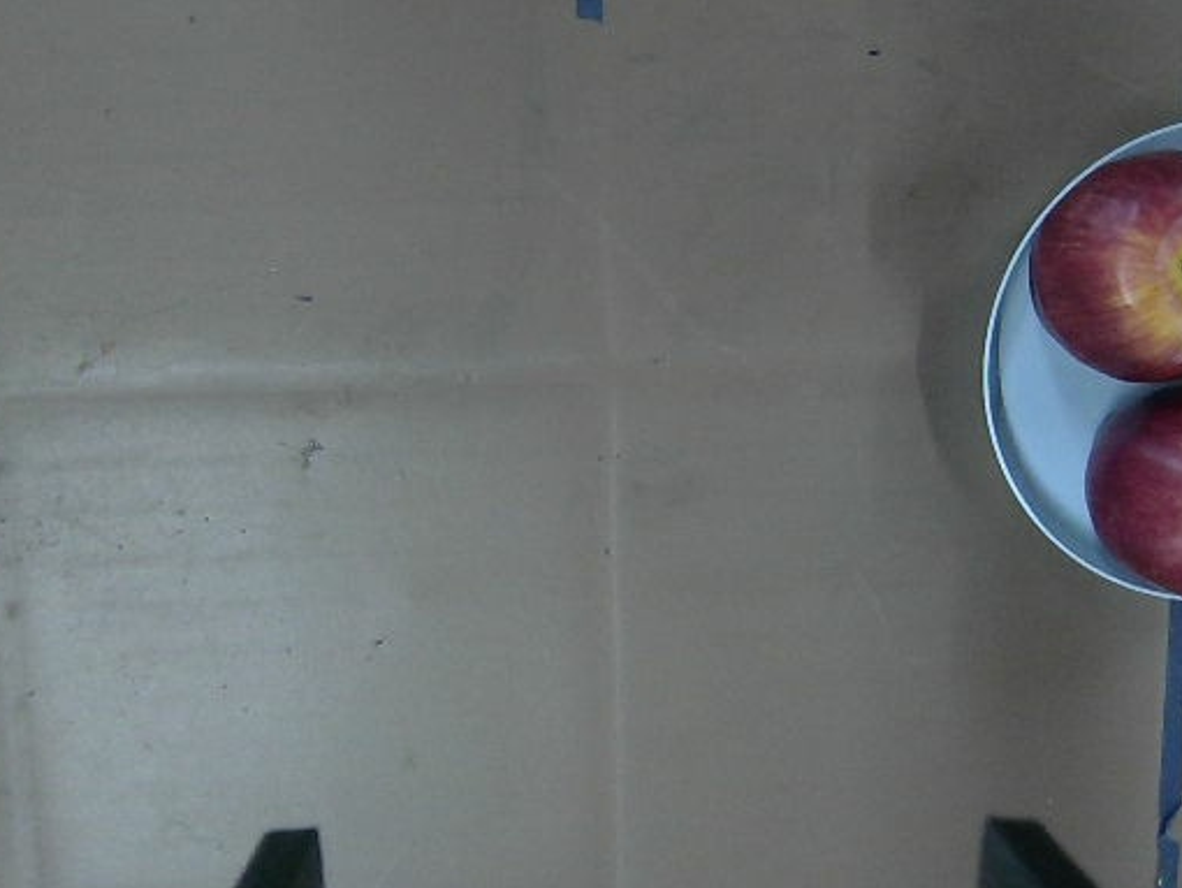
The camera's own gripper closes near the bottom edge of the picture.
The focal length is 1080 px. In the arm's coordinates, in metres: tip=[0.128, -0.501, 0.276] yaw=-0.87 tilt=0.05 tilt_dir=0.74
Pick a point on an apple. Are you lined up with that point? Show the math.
Apple: at (1159, 253)
Spot straight below the gripper: (599, 565)
Offset right in the image ≈ 0.182 m
Offset up in the image ≈ 0.109 m
Image right, in the arm's axes = (cos(yaw), sin(yaw)) = (cos(-0.87), sin(-0.87)) = (0.645, -0.764)
Image up, in the arm's axes = (-sin(yaw), cos(yaw)) = (0.764, 0.645)
Move = offset right × image right + offset up × image up = 0.182 × (0.645, -0.764) + 0.109 × (0.764, 0.645) = (0.201, -0.069) m
New position = tip + move = (0.128, -0.501) + (0.201, -0.069) = (0.329, -0.570) m
Distance to move = √(0.201² + (-0.069)²) = 0.213 m
Lined up (within 0.02 m)? 0.213 ≥ 0.02, so no
